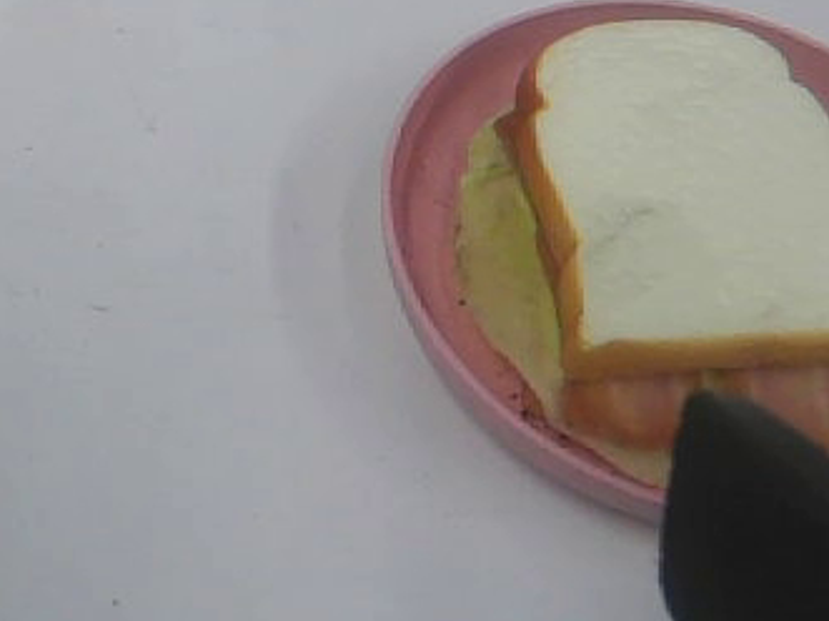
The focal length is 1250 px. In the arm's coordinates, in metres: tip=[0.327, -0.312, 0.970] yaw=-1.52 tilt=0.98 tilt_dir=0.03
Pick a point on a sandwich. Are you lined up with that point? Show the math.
Sandwich: pixel (715, 221)
Going straight down, the gripper lands: below the picture
Offset right in the picture ≈ 0.135 m
Offset up in the picture ≈ 0.160 m
Picture right, in the arm's axes = (cos(yaw), sin(yaw)) = (cos(-1.52), sin(-1.52)) = (0.051, -0.999)
Picture up, in the arm's axes = (-sin(yaw), cos(yaw)) = (0.999, 0.051)
Move = offset right × picture right + offset up × picture up = 0.135 × (0.051, -0.999) + 0.160 × (0.999, 0.051) = (0.167, -0.127) m
Target = tip + move = (0.327, -0.312) + (0.167, -0.127) = (0.494, -0.439) m
Distance to move = √(0.167² + (-0.127)²) = 0.210 m
Lined up (within 0.02 m)? 0.210 ≥ 0.02, so no
